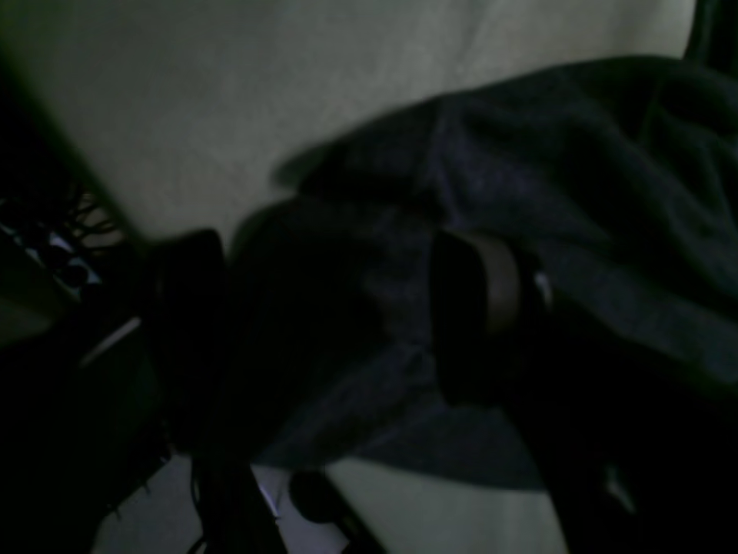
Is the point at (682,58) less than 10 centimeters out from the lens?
no
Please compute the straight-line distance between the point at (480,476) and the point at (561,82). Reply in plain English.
Roughly 17 centimeters.
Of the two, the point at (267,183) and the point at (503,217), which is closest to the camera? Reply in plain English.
Looks like the point at (267,183).
